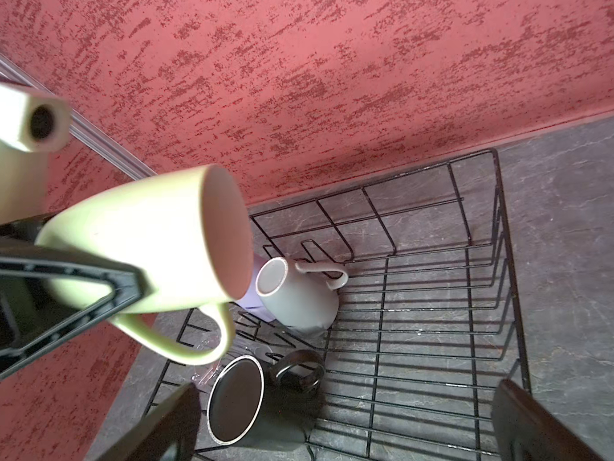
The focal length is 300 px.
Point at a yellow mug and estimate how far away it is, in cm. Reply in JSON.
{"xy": [167, 223], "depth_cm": 15.6}
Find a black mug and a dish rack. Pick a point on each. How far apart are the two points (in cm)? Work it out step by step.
Black mug: pixel (265, 404), depth ≈ 29.7 cm
Dish rack: pixel (422, 344), depth ≈ 36.9 cm
Difference across the image ≈ 17.8 cm
Depth difference = 36.9 − 29.7 = 7.2 cm
Total distance = √(difference across the image² + depth difference²) = √(17.8² + 7.2²) = 19.2 cm
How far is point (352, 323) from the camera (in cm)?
43.3
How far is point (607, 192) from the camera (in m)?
0.351
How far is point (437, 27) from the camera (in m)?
0.382
